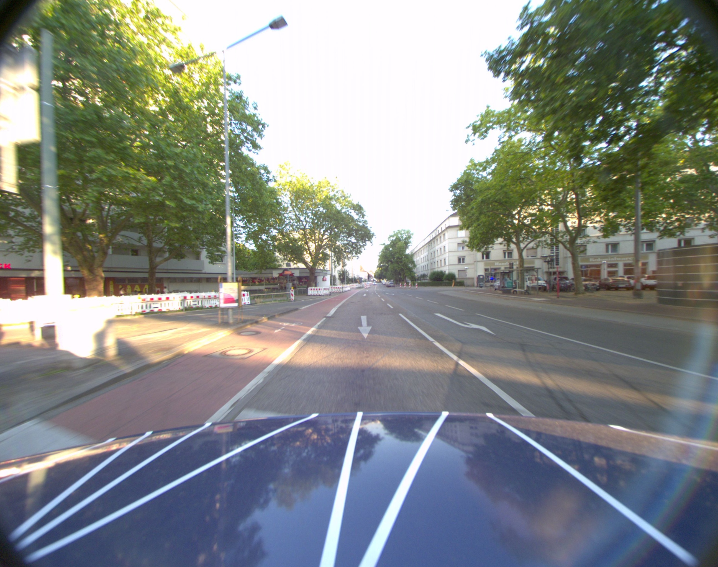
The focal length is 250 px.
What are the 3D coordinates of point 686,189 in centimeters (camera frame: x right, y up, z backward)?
(2918, 869, -2259)

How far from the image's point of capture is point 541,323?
1021 centimetres

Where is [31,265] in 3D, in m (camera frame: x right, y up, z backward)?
(-29.77, 1.88, -22.85)

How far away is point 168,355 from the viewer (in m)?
5.61

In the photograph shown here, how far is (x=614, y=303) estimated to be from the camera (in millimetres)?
15232

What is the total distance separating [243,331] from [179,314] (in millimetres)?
10396

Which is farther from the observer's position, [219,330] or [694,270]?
[694,270]

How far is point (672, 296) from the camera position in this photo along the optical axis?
37.8ft

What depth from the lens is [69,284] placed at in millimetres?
29202

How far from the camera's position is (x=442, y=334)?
811 cm

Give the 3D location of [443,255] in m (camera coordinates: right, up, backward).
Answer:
(20.69, 7.59, -62.89)

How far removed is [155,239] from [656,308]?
44871mm

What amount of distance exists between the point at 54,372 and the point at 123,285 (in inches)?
1305

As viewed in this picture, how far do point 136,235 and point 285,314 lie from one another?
28.7m

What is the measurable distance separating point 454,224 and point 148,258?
181ft

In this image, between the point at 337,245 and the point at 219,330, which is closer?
the point at 219,330

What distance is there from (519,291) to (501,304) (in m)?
12.3

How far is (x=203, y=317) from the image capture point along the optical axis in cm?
1389

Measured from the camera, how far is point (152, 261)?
2625 centimetres

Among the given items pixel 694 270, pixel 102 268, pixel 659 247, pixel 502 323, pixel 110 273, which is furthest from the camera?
pixel 659 247

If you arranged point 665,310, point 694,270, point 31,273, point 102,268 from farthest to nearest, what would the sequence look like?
point 31,273
point 102,268
point 665,310
point 694,270

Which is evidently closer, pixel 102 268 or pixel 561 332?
pixel 561 332

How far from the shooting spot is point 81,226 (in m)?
15.2
